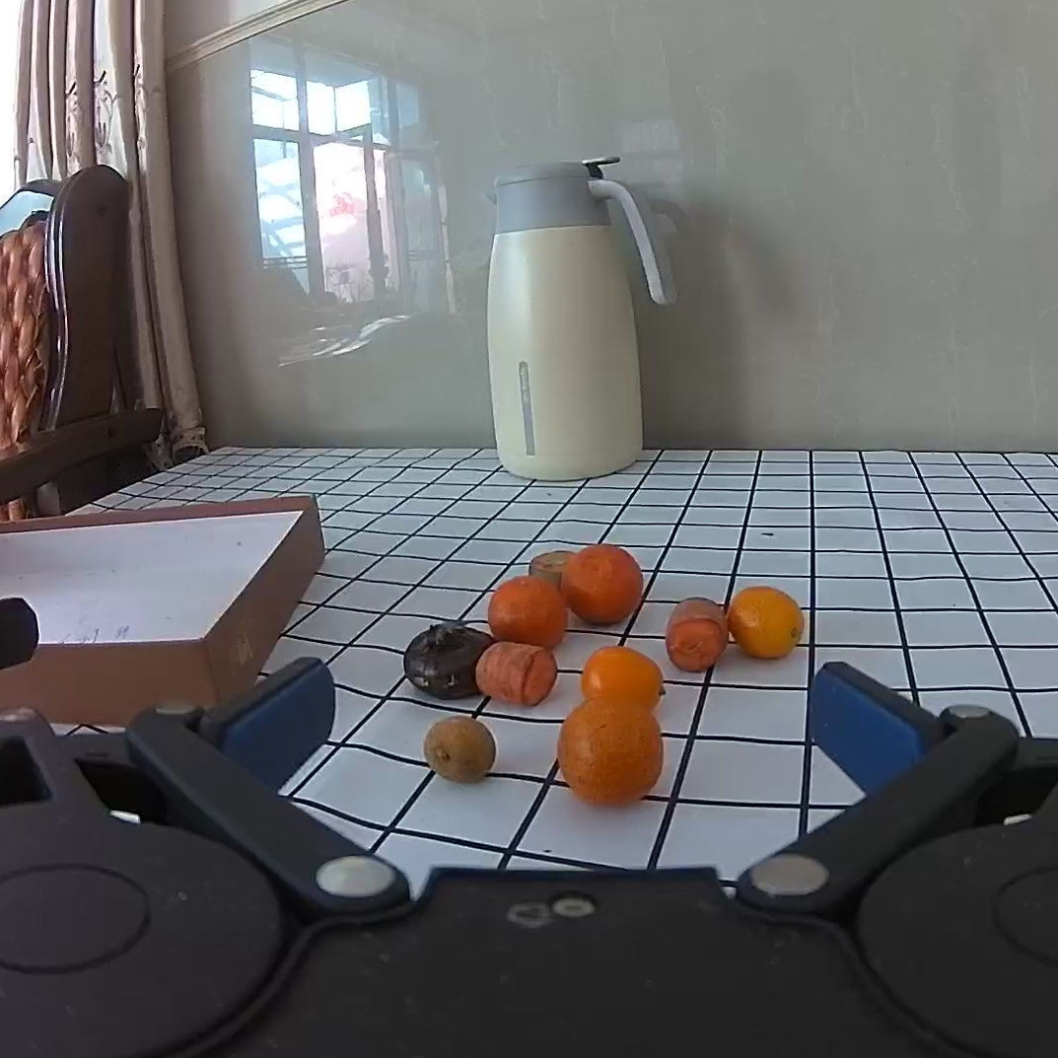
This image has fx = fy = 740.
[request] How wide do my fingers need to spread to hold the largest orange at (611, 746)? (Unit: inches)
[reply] 1.4
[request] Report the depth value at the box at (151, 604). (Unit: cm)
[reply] 42.2
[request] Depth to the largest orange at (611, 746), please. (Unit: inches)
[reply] 9.6
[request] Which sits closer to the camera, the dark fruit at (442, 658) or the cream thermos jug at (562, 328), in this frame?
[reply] dark fruit
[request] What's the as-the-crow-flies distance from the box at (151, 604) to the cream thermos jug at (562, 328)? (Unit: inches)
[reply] 15.0
